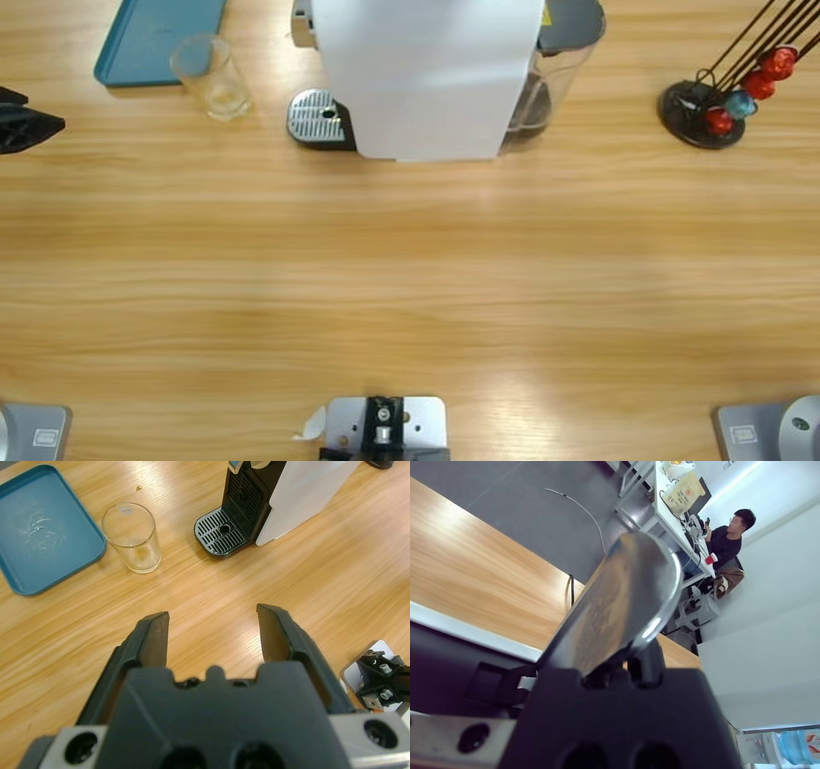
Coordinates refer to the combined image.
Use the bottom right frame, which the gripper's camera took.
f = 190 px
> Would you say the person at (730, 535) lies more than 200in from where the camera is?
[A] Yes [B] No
B
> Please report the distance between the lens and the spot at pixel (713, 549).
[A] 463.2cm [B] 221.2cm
B
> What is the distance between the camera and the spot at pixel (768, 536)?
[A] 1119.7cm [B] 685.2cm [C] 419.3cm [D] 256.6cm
D
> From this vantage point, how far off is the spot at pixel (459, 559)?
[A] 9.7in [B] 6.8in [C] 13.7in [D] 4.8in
C
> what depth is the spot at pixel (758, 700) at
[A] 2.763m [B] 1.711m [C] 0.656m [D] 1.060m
B
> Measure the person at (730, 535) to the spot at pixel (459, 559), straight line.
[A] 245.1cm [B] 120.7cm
A
